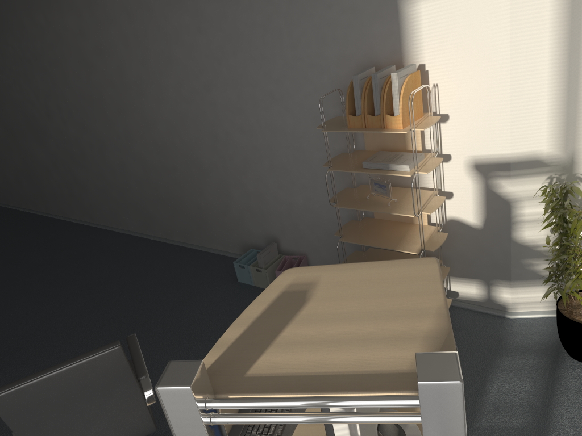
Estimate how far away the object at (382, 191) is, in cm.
311.3
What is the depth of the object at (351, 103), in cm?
294.0
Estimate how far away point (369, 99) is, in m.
2.810
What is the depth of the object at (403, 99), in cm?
278.8
